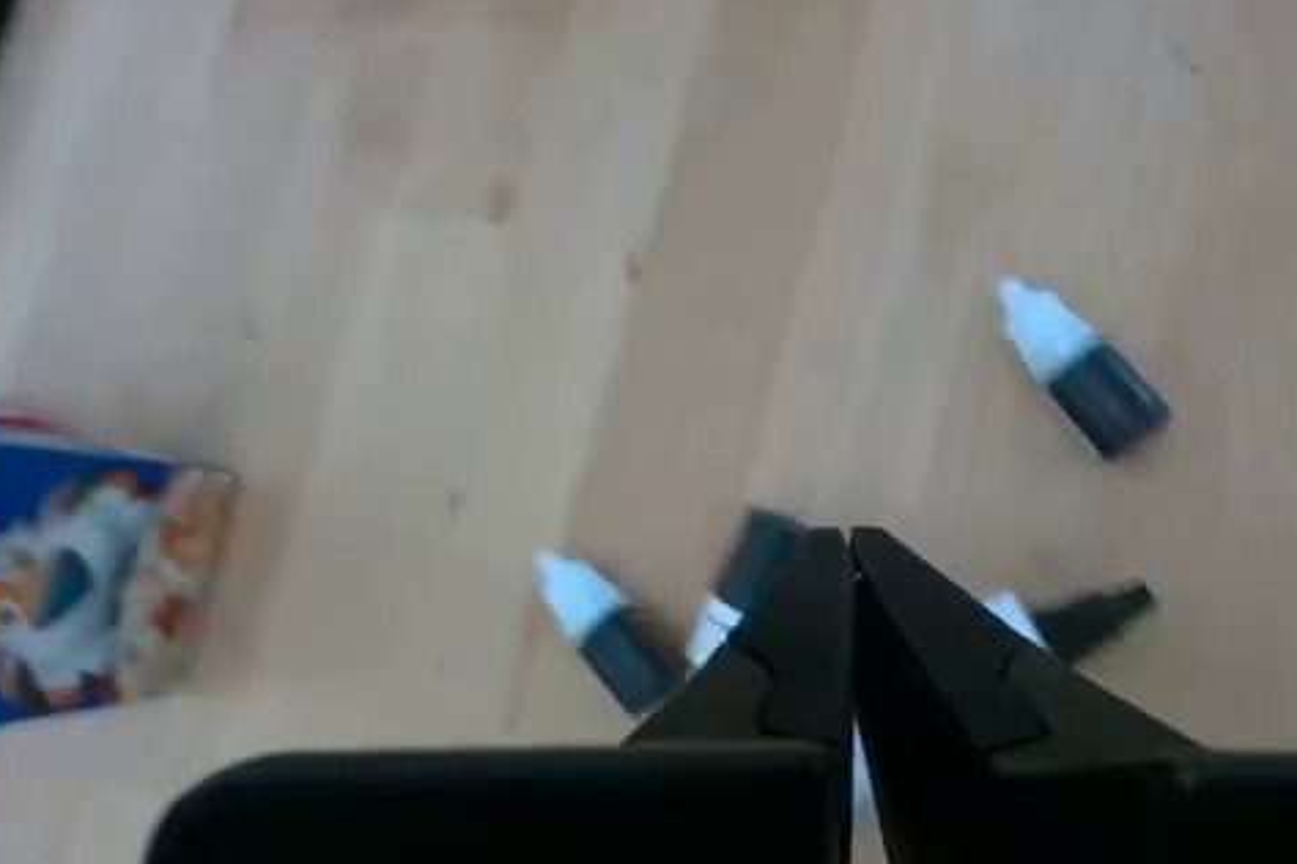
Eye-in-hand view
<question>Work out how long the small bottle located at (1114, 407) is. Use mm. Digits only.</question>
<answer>49</answer>
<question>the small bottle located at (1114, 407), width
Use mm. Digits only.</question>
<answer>15</answer>
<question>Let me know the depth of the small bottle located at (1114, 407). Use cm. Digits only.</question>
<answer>19.4</answer>
